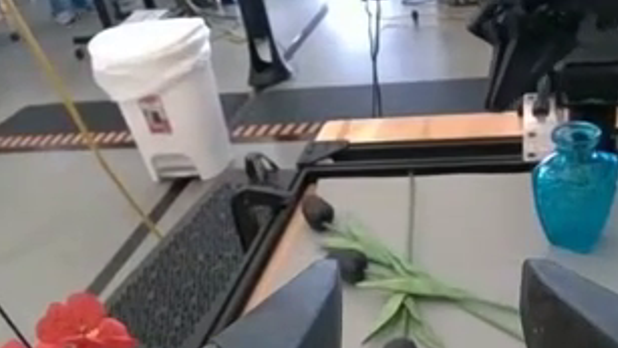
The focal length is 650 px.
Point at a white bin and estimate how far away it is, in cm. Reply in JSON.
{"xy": [151, 53], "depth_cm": 232.3}
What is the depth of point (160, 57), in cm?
233.6
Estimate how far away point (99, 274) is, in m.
2.197
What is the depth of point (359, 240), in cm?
72.9
